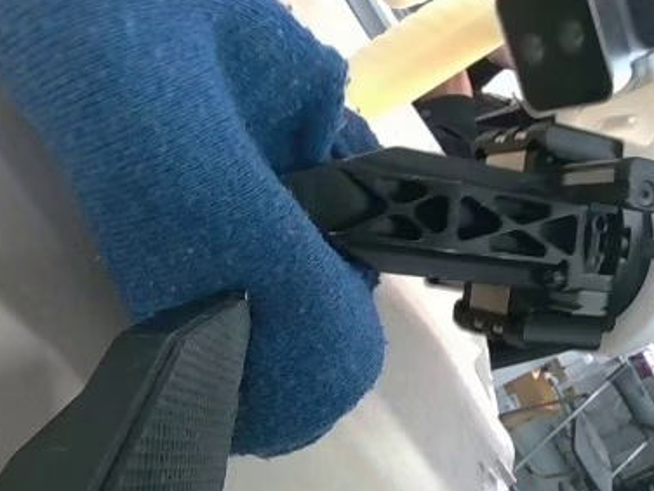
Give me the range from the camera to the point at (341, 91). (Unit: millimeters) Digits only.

139

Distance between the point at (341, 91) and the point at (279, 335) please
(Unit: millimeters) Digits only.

54

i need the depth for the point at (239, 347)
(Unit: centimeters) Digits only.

9.8

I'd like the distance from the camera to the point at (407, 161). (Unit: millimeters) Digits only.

137

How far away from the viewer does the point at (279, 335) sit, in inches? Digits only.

4.4

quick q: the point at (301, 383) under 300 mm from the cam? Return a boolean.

True

